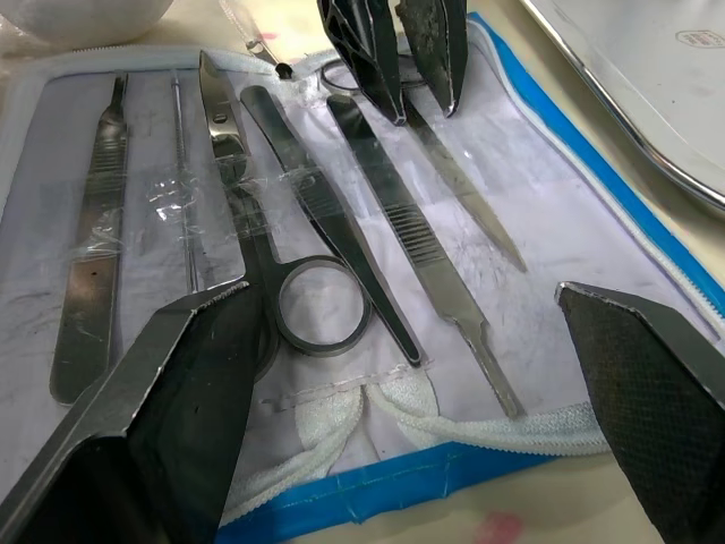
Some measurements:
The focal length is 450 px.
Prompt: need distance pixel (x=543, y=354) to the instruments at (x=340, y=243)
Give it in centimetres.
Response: approximately 5.7 centimeters

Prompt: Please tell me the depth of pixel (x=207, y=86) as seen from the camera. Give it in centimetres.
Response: approximately 15.8 centimeters

